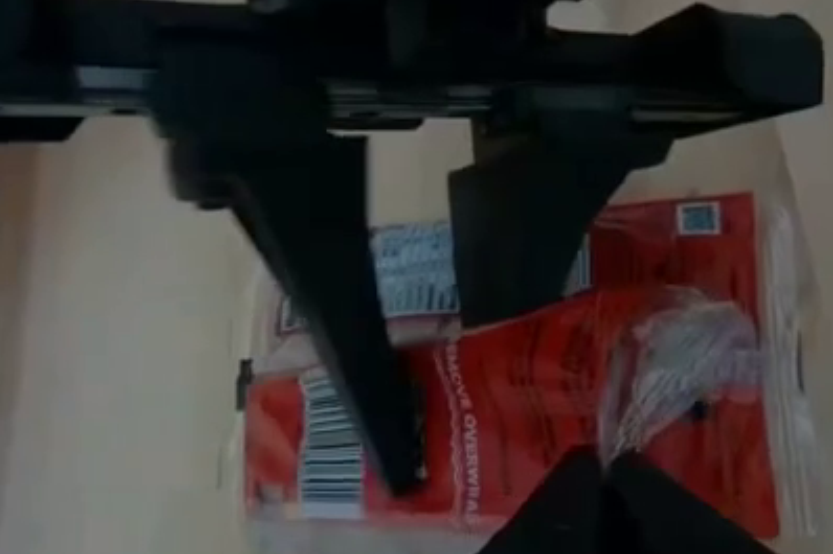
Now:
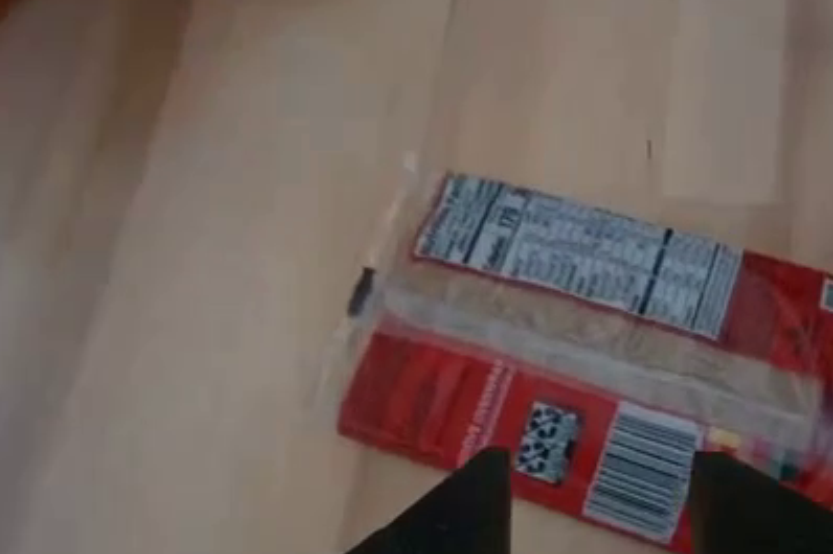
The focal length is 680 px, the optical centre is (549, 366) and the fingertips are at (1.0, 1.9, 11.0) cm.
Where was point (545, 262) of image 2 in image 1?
[403, 291]
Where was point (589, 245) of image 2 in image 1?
[439, 259]
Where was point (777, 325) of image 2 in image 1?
[643, 266]
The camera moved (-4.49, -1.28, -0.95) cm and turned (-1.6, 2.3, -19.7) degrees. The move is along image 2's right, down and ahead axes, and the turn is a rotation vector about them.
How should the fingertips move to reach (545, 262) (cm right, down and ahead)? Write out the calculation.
In image 1: (403, 291)
Lens distortion: small
With the camera's turn undone = (403, 291) rotated by (1.6, -2.3, 19.7) degrees = (412, 221)
Parallax in x = 412 - 545 = -133 px
Pixels from centre = 412 - 549 = -137 px
Depth = (focal length * move right - pixels from centre * move ahead) / parallax = (680 * (-4.49) - (-137) * (-0.95)) / (-133) = (-3053.2 - 130.15) / (-133) = -3183.35 / (-133) = 23.9 cm
Right of the camera = (x - centre x) * depth / focal length = (545 - 549) * 23.9 / 680 = -0.1 cm
Down from the camera = (y - centre y) * depth / focal length = (262 - 366) * 23.9 / 680 = -3.7 cm
Offset = (right, down, depth) - fingertips = (-0.1, -3.7, 23.9) - (1.0, 1.9, 11.0) = (-1.1, -5.6, 12.9) cm
Between the fingers? no
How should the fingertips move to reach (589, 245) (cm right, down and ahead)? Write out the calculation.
In image 1: (439, 259)
Lens distortion: small
With the camera's turn undone = (439, 259) rotated by (1.6, -2.3, 19.7) degrees = (457, 203)
Parallax in x = 457 - 589 = -132 px
Pixels from centre = 457 - 549 = -92 px
Depth = (focal length * move right - pixels from centre * move ahead) / parallax = (680 * (-4.49) - (-92) * (-0.95)) / (-132) = (-3053.2 - 87.4) / (-132) = -3140.6 / (-132) = 23.8 cm
Right of the camera = (x - centre x) * depth / focal length = (589 - 549) * 23.8 / 680 = 1.4 cm
Down from the camera = (y - centre y) * depth / focal length = (245 - 366) * 23.8 / 680 = -4.2 cm
Offset = (right, down, depth) - fingertips = (1.4, -4.2, 23.8) - (1.0, 1.9, 11.0) = (0.4, -6.1, 12.8) cm
Between the fingers? no
